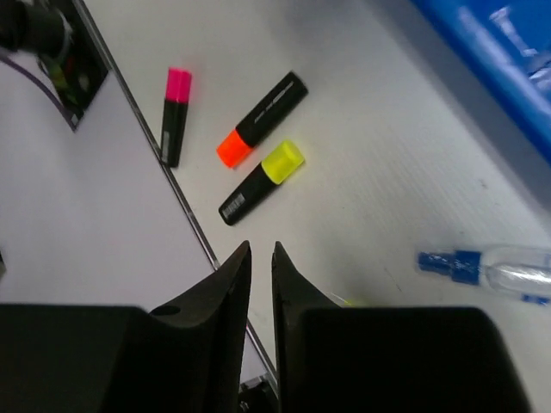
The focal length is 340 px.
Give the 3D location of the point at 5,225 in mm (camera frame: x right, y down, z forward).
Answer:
(-534, 28, 659)

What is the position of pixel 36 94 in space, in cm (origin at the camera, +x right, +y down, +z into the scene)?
(-38.5, -18.9, 53.7)

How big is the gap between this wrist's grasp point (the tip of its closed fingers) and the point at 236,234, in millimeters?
201

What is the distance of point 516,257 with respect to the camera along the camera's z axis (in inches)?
8.10

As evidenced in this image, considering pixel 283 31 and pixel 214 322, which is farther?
pixel 283 31

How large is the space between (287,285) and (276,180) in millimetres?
212

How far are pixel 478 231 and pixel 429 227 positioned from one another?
0.104ft

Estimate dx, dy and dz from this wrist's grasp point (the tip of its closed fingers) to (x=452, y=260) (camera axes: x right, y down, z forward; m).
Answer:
(0.124, 0.016, 0.073)

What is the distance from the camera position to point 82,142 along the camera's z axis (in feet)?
1.576

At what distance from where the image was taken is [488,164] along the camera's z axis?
0.225m

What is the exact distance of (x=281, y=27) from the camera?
0.972 feet

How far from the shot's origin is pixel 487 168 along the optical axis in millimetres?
226

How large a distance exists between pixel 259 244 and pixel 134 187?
19.8 cm

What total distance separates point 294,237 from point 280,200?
0.121ft

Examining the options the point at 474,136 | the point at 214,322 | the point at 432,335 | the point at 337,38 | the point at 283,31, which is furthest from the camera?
the point at 283,31

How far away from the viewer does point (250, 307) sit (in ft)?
1.140

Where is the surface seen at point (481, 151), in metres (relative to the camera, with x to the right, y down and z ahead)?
(0.140, -0.041, 0.226)

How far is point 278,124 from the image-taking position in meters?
0.308

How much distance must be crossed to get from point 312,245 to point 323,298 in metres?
0.215

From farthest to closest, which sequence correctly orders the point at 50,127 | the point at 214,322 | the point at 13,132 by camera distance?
1. the point at 13,132
2. the point at 50,127
3. the point at 214,322

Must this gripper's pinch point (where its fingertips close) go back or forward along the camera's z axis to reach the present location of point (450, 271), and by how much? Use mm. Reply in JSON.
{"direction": "forward", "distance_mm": 74}

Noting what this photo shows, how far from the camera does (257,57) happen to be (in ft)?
1.026

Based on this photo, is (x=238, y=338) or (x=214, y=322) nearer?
(x=214, y=322)

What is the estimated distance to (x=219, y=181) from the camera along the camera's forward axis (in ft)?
1.157

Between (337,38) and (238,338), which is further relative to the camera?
(337,38)

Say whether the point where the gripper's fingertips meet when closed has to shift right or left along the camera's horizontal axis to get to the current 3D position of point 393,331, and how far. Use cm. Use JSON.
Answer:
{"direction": "right", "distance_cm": 1.8}

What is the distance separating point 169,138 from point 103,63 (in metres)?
0.166
